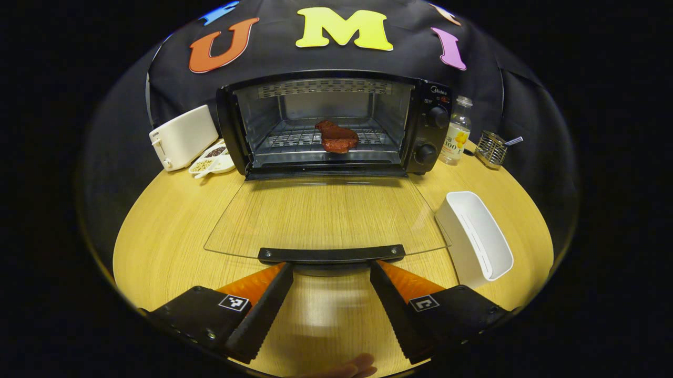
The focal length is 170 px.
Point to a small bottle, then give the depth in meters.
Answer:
[456,134], 0.261 meters

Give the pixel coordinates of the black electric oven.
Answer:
(336,123)

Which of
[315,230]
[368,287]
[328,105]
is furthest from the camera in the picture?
[328,105]

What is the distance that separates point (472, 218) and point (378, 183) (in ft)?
0.56

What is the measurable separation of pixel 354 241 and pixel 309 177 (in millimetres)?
153

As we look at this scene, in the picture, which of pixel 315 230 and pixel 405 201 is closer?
pixel 315 230

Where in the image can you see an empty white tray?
(478, 239)

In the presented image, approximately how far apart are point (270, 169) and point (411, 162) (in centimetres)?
22.8

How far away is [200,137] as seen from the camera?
35.1 cm

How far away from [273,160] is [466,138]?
1.285 feet

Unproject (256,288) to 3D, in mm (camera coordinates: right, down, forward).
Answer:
(-53, 74, 87)

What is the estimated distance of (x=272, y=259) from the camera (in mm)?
148

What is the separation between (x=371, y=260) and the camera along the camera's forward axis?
0.14m

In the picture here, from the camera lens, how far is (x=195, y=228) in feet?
0.63

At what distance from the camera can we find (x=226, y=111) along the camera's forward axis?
16.8cm

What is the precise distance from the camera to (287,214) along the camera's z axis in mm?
224

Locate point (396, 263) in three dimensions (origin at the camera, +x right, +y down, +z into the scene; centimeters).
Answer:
(7.0, 9.1, 16.5)

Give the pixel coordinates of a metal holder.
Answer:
[491,152]

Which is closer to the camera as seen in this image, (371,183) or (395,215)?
(395,215)

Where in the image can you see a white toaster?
[181,136]

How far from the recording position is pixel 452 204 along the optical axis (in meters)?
0.20

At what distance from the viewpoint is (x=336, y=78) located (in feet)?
0.53
